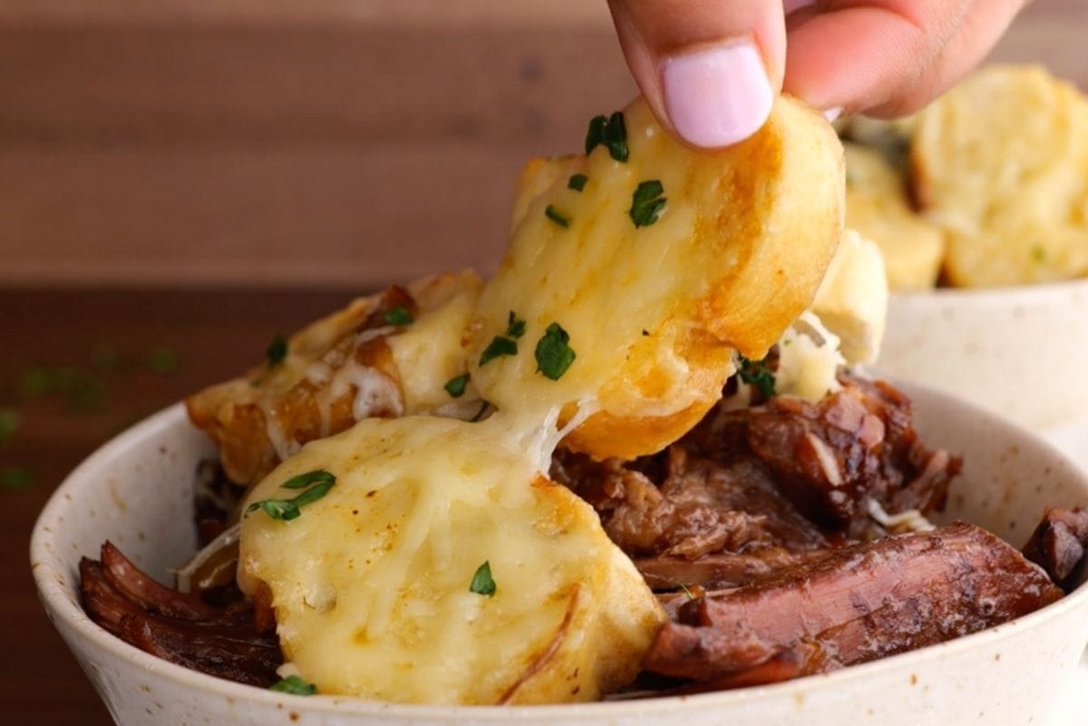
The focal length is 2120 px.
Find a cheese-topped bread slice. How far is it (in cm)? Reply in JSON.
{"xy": [445, 569], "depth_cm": 24.9}
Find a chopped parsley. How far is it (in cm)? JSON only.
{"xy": [298, 502], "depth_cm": 26.0}
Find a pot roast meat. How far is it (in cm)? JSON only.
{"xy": [854, 607], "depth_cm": 25.5}
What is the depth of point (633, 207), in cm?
26.6
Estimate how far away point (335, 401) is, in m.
0.288
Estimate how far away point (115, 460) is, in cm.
31.6
